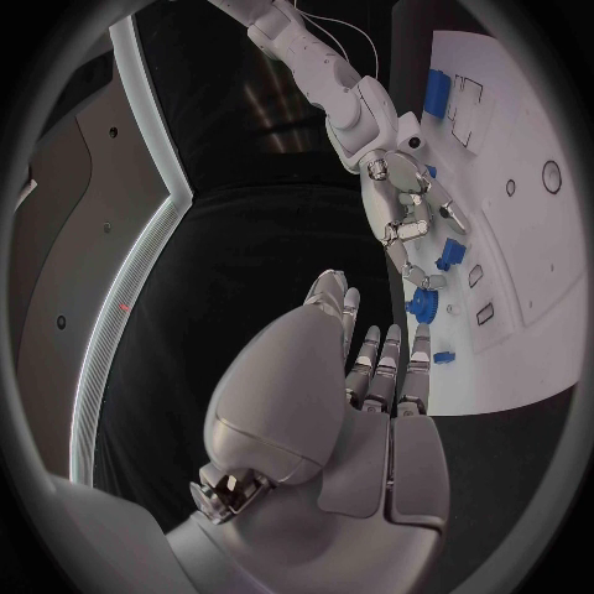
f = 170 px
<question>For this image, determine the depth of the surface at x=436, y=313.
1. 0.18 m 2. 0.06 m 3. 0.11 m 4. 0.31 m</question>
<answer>1</answer>
